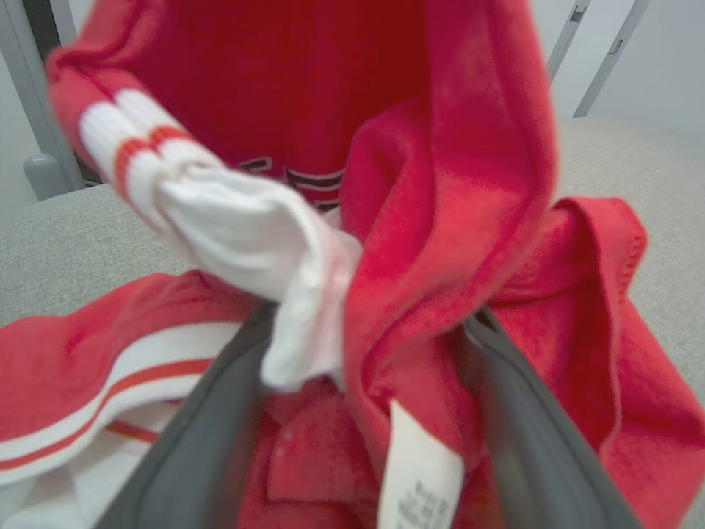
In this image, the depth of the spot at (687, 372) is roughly 19.5 centimetres.
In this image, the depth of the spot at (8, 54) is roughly 39.1 centimetres.
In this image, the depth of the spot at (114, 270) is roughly 20.5 centimetres.
